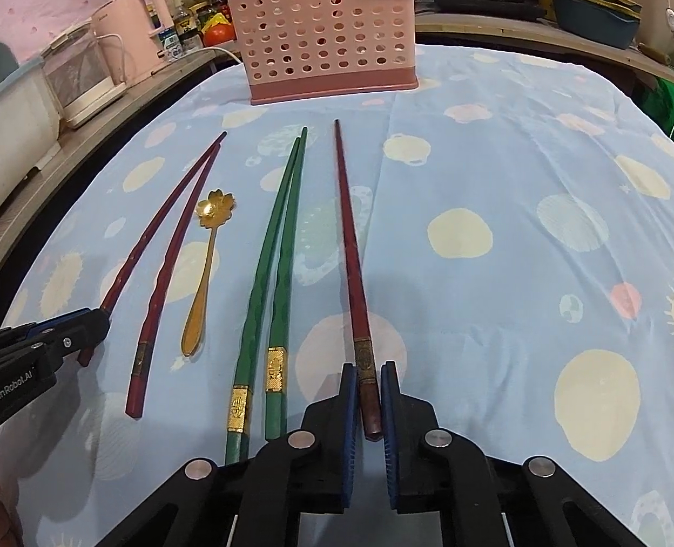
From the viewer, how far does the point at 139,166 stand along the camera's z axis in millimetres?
302

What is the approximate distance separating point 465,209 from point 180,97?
57.8cm

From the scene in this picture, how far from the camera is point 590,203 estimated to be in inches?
6.29

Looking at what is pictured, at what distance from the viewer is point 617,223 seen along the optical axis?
0.480ft

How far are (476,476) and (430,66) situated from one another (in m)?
0.426

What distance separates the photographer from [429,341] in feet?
0.425

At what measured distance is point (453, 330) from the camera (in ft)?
0.428

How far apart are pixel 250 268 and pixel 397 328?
0.277 feet

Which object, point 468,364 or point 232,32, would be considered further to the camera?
point 232,32

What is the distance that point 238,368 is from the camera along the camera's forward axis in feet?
0.441

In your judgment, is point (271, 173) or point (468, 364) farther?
point (271, 173)

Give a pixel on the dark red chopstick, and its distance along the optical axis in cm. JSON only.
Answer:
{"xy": [349, 232], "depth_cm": 17.7}

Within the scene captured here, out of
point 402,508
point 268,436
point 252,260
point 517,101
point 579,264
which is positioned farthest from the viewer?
point 517,101

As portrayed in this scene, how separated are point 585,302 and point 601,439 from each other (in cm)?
6.4

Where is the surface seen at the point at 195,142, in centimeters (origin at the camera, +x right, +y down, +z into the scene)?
(-14.4, -13.3, 29.9)

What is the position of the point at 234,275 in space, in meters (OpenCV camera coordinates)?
(-0.055, 0.001, 0.174)

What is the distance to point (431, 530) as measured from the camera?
8.4cm

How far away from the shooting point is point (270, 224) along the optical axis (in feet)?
0.629
